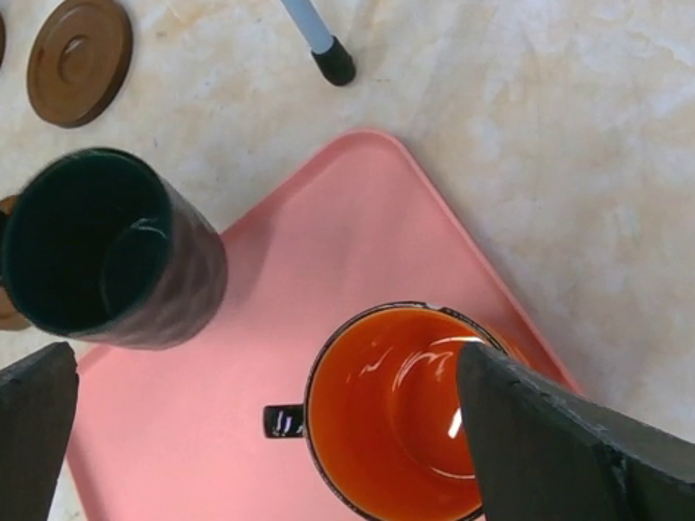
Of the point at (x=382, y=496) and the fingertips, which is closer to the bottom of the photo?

the point at (x=382, y=496)

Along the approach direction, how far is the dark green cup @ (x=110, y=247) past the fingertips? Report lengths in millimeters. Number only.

157

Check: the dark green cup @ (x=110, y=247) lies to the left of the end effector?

yes

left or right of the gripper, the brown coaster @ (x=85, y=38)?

left

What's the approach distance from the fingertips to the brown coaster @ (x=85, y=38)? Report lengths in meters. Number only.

0.380

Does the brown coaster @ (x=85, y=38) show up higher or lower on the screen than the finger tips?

higher

